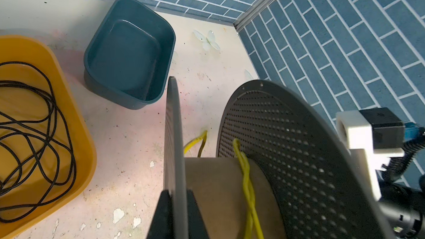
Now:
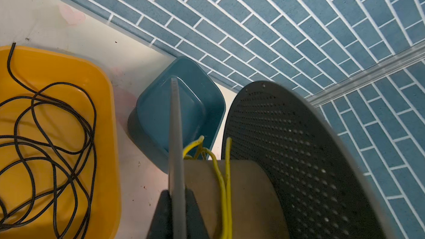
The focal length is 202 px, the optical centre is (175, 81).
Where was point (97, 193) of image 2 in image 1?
[75, 143]
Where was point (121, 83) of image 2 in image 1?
[66, 44]
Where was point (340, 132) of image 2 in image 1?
[285, 25]
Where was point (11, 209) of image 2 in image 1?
[4, 178]
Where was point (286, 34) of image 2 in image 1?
out of view
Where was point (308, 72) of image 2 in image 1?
out of view
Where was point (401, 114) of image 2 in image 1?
out of view
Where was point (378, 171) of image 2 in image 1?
[313, 49]
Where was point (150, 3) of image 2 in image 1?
out of view
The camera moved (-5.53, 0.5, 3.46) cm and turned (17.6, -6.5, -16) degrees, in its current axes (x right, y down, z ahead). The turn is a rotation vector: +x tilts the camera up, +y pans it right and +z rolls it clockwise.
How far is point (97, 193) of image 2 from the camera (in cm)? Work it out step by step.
Match in image 1: (75, 143)
Lens distortion: small, but non-square pixels can throw off triangulation
Depth by eye ≈ 28.4 cm
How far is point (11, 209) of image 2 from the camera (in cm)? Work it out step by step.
Match in image 1: (4, 178)
Lens distortion: small, but non-square pixels can throw off triangulation
Depth by eye ≈ 23.4 cm
